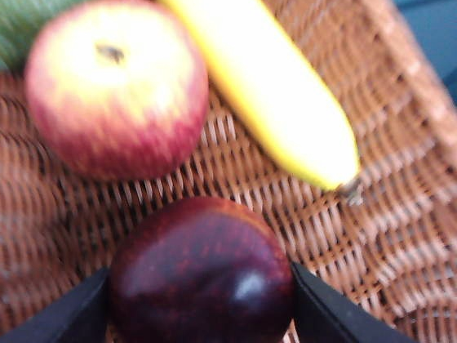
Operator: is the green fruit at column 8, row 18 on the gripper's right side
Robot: no
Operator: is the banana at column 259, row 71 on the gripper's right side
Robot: yes
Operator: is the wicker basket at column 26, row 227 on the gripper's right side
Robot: no
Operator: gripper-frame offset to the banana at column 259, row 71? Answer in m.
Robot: right: 0.024 meters, up: 0.062 meters, forward: 0.063 meters
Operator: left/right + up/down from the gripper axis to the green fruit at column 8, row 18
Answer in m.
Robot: left: 0.082 meters, up: 0.083 meters
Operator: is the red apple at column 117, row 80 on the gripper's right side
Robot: no
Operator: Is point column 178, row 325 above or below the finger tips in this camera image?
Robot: below
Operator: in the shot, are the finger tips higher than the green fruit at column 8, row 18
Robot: no
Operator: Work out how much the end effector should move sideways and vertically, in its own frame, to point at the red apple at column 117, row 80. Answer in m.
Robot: left: 0.030 meters, up: 0.061 meters
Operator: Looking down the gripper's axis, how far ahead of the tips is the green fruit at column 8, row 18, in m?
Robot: ~0.066 meters
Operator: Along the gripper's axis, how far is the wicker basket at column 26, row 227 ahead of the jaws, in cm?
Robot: ~3.1 centimeters
